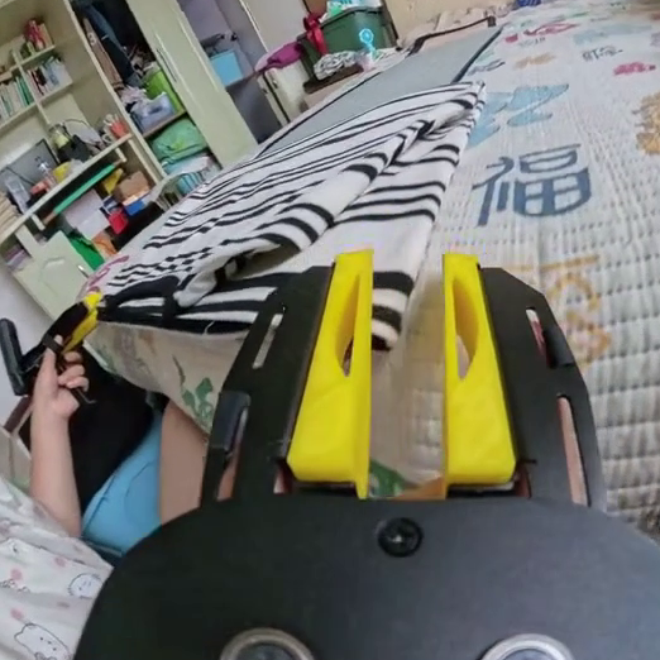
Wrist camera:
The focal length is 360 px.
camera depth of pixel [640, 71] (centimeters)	31.0
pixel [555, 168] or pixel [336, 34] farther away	pixel [336, 34]
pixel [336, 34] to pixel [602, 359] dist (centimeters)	337.3
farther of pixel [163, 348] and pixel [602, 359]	pixel [163, 348]
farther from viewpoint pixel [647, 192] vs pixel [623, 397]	pixel [647, 192]
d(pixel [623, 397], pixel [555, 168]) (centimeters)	25.3
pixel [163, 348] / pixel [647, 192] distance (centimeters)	70.0
